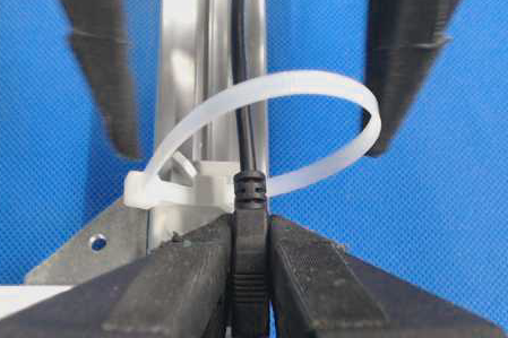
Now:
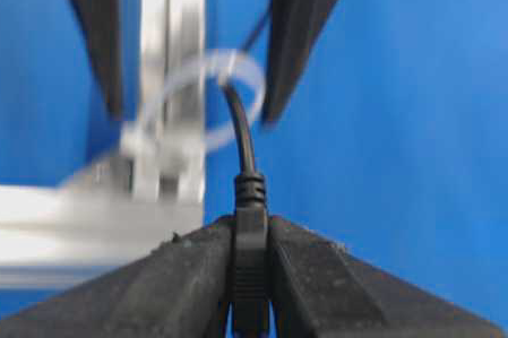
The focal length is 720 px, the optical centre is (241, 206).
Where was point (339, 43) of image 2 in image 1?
out of view
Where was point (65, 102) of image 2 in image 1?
[53, 105]
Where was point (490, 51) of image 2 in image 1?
out of view
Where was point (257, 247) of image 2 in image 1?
moved
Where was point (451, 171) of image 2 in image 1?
out of view
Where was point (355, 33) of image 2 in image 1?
out of view
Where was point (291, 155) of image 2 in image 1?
[413, 174]
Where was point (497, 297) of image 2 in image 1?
out of view
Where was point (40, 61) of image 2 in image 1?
[16, 41]
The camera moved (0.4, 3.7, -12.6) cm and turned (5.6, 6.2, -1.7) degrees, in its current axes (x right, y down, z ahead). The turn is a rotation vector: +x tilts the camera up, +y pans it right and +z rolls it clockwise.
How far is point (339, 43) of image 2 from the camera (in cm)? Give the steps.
In image 1: out of view, so can't triangulate
Estimated depth ≈ 38.7 cm
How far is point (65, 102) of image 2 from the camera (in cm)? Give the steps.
In image 1: (53, 105)
Lens distortion: small
Without the rotation = (53, 105) rotated by (-5.6, -6.2, 1.7) degrees = (-29, 167)
Shift in x = -29 - 65 = -94 px
Pixels from centre = -29 - 241 = -270 px
Depth = (focal length × move right - pixels from centre × move ahead) / shift = (720 × 0.4 - (-270) × (-12.6)) / (-94) = (288 - 3402) / (-94) = -3114 / (-94) = 33.1 cm
